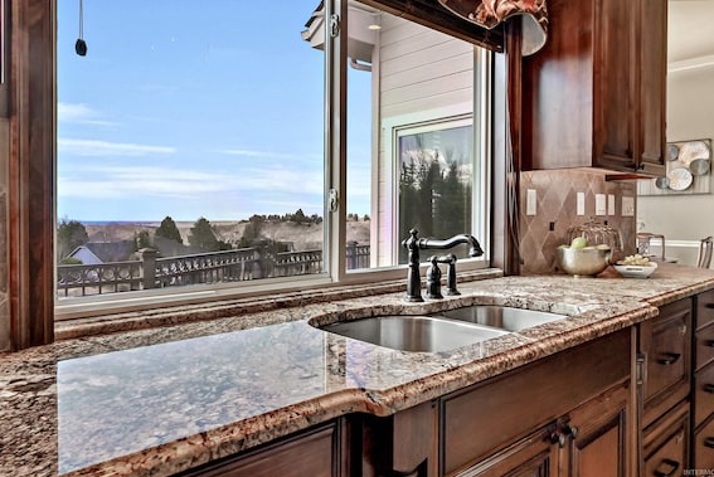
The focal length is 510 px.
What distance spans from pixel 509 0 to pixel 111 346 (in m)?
1.86

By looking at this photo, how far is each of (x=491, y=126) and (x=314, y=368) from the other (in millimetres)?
1828

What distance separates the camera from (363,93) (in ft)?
7.16

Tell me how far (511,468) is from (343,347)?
46cm

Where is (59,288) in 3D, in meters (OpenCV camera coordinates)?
(-0.72, 0.12, 1.21)

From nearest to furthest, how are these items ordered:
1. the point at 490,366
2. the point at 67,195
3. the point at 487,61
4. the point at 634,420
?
the point at 490,366 < the point at 67,195 < the point at 634,420 < the point at 487,61

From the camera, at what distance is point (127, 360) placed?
3.16ft

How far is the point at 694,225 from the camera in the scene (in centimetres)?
582

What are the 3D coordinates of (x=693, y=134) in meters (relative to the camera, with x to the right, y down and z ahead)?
(3.80, -1.19, 5.83)

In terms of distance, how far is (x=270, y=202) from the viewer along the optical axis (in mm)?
1679

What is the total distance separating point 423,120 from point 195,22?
146 centimetres

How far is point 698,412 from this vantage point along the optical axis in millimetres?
2260

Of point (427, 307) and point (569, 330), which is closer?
point (569, 330)

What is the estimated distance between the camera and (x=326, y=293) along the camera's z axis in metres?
1.66

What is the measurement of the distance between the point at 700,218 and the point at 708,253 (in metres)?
1.14

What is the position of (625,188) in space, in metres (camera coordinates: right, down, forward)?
(1.70, -0.32, 3.26)

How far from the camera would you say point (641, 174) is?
8.77 ft

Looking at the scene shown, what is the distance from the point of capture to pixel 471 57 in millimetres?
2509

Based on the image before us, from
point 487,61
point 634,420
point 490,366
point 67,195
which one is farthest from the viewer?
point 487,61

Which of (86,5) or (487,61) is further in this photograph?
(487,61)

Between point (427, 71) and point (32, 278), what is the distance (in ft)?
6.92

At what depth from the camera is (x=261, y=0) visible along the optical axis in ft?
5.37

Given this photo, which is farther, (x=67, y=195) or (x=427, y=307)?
(x=427, y=307)
